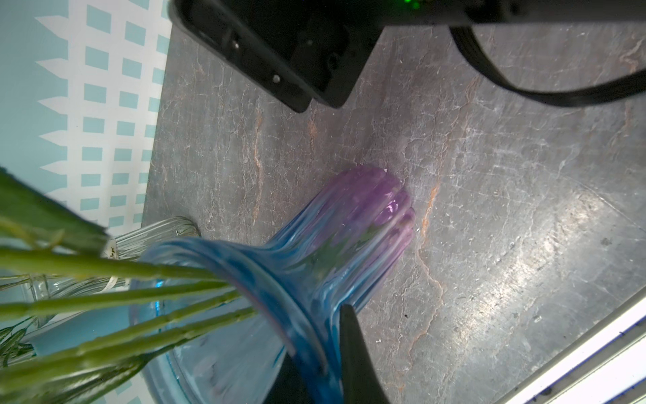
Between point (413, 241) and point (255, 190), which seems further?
point (255, 190)

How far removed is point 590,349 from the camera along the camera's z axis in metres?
0.193

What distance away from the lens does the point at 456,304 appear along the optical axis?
0.240 m

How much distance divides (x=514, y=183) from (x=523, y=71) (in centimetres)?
9.0

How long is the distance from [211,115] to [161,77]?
0.684ft

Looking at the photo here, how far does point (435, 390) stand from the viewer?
0.857ft

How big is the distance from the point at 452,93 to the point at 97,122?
0.626 metres

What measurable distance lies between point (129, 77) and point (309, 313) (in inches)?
23.41

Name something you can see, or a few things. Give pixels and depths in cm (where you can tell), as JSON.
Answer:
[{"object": "green stems", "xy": [122, 273], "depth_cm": 7.4}, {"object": "blue-and-purple glass vase", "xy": [349, 224]}]

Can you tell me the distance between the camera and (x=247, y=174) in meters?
0.372

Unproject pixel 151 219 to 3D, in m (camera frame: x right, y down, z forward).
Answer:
(-0.429, 0.055, 0.553)

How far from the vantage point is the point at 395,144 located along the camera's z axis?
253mm

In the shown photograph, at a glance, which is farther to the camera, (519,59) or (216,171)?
(216,171)

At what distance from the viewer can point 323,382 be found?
0.068m

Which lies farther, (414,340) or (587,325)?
(414,340)

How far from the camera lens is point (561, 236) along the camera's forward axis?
195 millimetres

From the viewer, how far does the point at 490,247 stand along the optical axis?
0.220 m

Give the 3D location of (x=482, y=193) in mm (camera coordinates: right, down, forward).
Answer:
(152, -3, 219)
